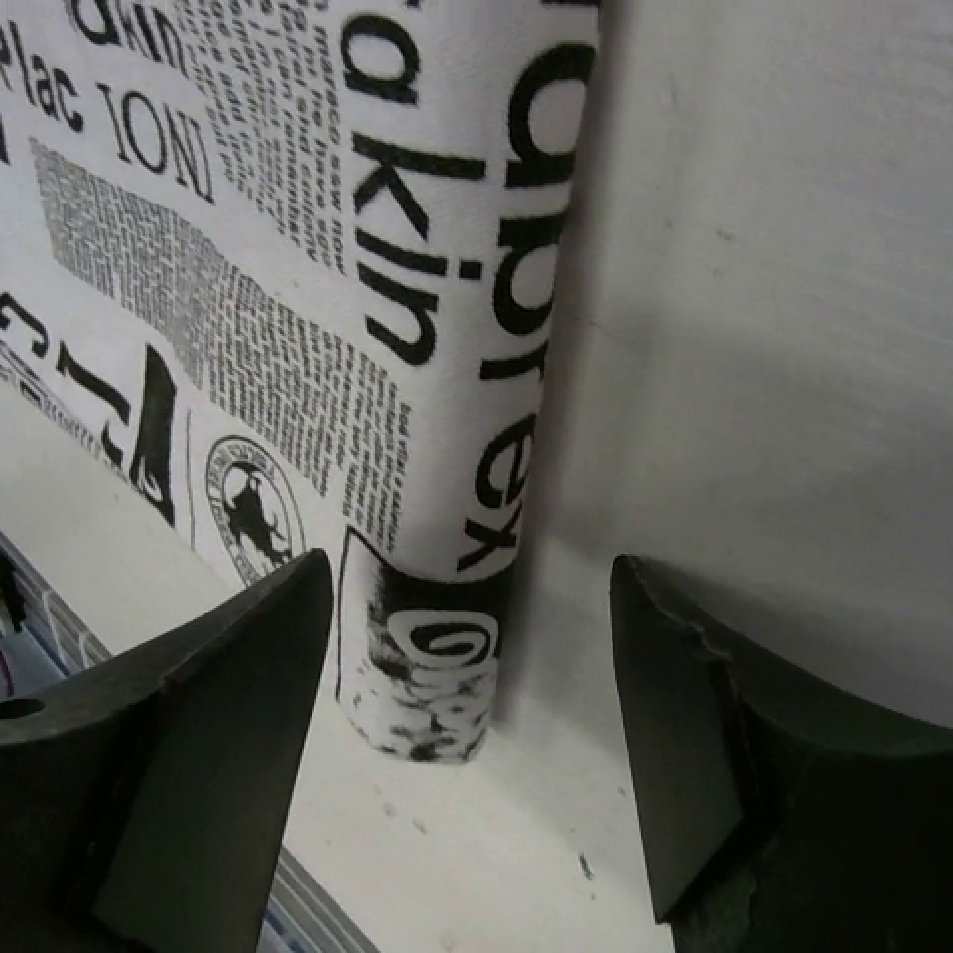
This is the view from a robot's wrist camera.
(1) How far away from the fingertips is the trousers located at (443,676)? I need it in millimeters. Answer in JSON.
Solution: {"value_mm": 32}
